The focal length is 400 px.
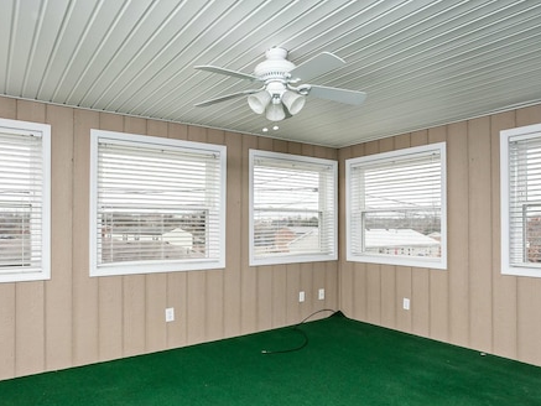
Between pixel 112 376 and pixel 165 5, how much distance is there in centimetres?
282

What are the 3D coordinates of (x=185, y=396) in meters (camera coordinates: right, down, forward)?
(-0.62, 1.42, 2.87)

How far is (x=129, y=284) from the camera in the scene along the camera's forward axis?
3.83 meters

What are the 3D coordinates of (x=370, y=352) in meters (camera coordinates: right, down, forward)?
(0.98, 1.46, 3.87)

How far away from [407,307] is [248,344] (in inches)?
73.7

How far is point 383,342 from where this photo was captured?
4.18 m

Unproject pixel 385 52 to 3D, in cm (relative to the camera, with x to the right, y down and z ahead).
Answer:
(71, -92, 254)

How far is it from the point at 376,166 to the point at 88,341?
3.71m

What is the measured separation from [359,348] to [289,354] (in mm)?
737

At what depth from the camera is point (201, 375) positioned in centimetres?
328

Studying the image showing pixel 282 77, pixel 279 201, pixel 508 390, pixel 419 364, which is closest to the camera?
pixel 282 77

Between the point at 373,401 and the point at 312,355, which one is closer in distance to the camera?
the point at 373,401

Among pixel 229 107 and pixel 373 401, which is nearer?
pixel 373 401

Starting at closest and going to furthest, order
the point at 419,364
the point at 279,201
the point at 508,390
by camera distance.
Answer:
the point at 508,390 < the point at 419,364 < the point at 279,201

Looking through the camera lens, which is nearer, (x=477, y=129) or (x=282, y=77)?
(x=282, y=77)

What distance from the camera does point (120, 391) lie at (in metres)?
2.96

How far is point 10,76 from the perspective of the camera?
9.61 ft

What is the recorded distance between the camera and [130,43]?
2.44 meters

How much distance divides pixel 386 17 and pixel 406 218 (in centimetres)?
297

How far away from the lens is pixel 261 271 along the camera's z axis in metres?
4.70

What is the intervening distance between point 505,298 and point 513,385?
0.91 meters

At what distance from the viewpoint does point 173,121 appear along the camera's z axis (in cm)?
417

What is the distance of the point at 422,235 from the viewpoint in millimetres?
4503
